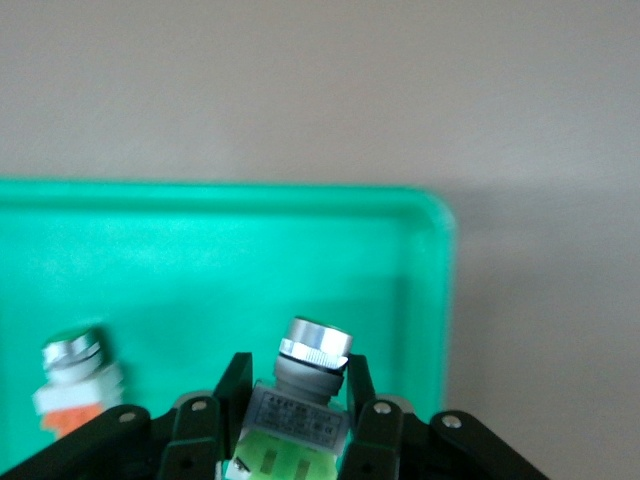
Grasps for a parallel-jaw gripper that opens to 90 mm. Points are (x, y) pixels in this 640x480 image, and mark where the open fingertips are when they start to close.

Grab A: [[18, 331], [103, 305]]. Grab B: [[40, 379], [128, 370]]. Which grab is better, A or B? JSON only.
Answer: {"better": "B", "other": "slips"}

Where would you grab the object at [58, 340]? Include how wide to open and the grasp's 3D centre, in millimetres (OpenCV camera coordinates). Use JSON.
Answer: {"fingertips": [[40, 383], [123, 356]], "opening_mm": 58, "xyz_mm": [-161, 84, 256]}

